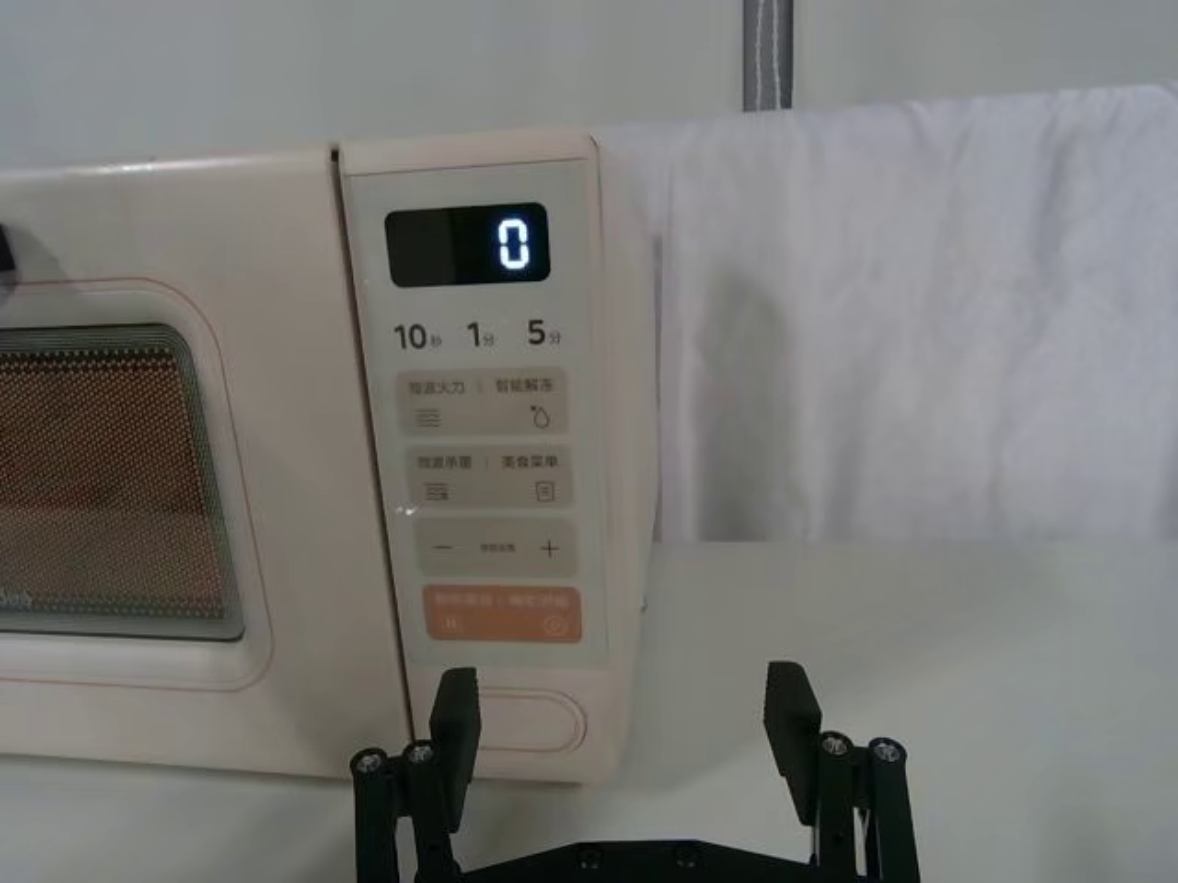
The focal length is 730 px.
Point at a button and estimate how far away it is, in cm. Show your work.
Pixel: (455, 547)
Endpoints: (416, 547), (575, 547)
Apparent size = 575 - 416 = 159 px
True size ~ 5.7 cm
Distance = focal length * true size / apparent size = 730 * 5.7 / 159 = 26.2 cm
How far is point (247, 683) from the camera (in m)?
0.287
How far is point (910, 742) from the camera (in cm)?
31.5
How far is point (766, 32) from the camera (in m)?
0.629
